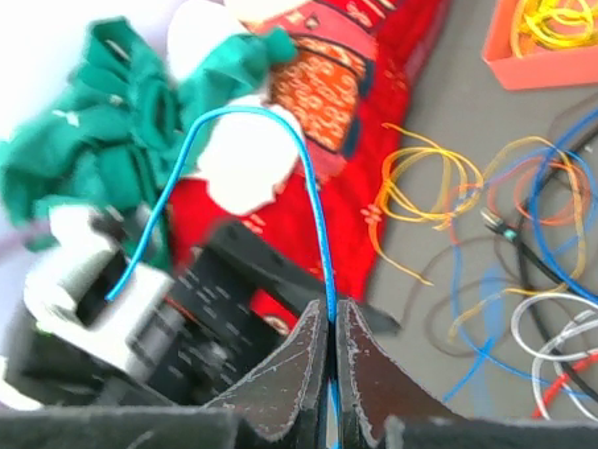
Tell me the distance between the camera and pixel (432, 272). (Unit: inches) Digits only.
22.4
closest to cam between pixel (524, 122) and pixel (57, 11)?
pixel (524, 122)
Say which is more distant from the camera: pixel (44, 190) or pixel (284, 365).
pixel (44, 190)
Tell me the distance from the viewpoint to pixel (153, 99). (Unit: inches) Digits only.
23.8
How far do you reckon pixel (524, 122) is from pixel (432, 272) in inches? Digits only.
7.8
Determine the distance from pixel (153, 99) to pixel (44, 190). (Unit: inches) Digits only.
7.7
Could you work out the distance between pixel (284, 365) and pixel (57, 11) in inches? Digits only.
29.7
